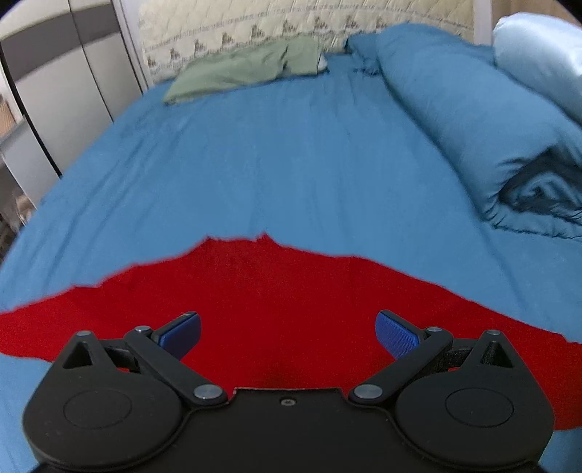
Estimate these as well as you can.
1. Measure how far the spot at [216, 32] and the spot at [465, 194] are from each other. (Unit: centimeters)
133.9 centimeters
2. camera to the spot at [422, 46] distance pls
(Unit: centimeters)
47.6 centimeters
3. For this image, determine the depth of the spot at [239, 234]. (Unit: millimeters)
387 millimeters
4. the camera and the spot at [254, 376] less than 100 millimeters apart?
no
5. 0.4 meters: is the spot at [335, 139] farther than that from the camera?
yes
